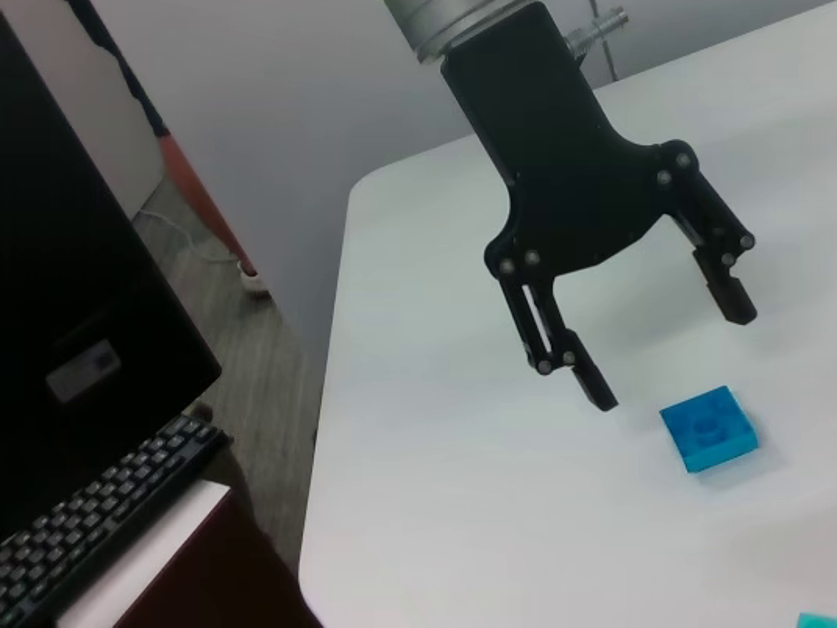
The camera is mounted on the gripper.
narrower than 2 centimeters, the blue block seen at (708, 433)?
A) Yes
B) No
B
